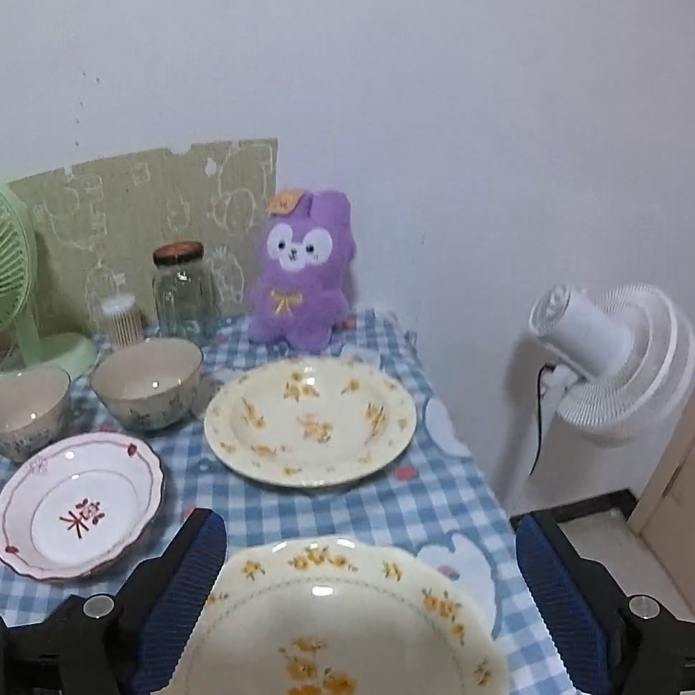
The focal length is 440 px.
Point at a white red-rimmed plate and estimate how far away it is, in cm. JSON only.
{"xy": [84, 496], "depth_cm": 34.4}
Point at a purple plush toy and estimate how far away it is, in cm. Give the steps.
Pixel: (307, 250)
Edges: (259, 264), (343, 274)
Apparent size = √((343 - 259)² + (274 - 264)²) = 85 px
Real size ≈ 11.4 cm
Depth = focal length · real size / apparent size = 440 · 11.4 / 85 = 59.0 cm
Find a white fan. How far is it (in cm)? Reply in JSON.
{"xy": [626, 347], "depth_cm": 61.3}
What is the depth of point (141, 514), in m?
0.320
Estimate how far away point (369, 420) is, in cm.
45.3
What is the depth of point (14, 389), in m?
0.387
